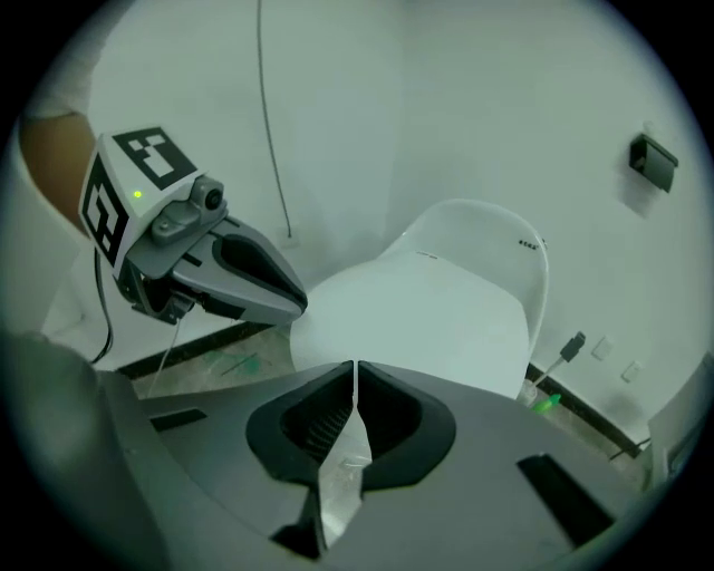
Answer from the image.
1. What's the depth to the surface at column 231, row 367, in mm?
Approximately 502 mm.
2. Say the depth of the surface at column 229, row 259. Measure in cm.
The depth is 14 cm.
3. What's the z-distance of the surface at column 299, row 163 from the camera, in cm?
I'd say 49 cm.
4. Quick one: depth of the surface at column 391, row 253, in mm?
Somewhere near 439 mm.
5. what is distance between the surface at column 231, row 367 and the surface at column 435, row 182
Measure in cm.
Estimated: 117 cm.
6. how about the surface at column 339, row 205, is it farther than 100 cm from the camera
no
